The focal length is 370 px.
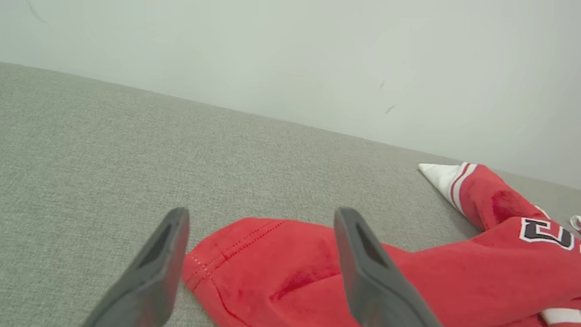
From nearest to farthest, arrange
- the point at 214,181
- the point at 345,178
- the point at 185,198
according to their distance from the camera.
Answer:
the point at 185,198
the point at 214,181
the point at 345,178

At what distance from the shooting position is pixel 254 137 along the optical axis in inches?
14.29

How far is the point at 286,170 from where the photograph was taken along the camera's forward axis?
320 millimetres

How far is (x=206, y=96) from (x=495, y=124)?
1.670ft

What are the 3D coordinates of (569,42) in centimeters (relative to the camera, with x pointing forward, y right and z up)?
(61.7, 44.3, 19.3)

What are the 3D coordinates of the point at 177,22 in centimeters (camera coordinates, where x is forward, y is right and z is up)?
(51.5, -16.2, 20.2)

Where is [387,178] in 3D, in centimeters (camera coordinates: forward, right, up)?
(37.1, 9.5, -1.5)

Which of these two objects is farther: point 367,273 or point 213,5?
point 213,5

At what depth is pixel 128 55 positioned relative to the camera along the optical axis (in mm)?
528

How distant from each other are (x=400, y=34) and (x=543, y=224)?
0.400 meters

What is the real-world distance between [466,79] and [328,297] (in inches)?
21.69

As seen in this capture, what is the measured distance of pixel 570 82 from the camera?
65.6 cm

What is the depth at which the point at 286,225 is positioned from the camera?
0.221 m

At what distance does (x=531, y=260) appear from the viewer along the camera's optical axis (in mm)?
224

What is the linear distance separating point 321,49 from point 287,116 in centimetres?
11.9

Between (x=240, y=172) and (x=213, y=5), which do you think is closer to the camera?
(x=240, y=172)

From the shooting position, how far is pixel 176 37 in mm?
526

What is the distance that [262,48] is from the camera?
55.2 cm

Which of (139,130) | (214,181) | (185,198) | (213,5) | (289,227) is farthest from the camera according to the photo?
(213,5)

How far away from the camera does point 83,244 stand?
19.2 centimetres

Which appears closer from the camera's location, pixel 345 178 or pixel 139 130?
pixel 139 130

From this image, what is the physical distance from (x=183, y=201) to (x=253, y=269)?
8.3cm

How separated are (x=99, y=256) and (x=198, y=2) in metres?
0.421
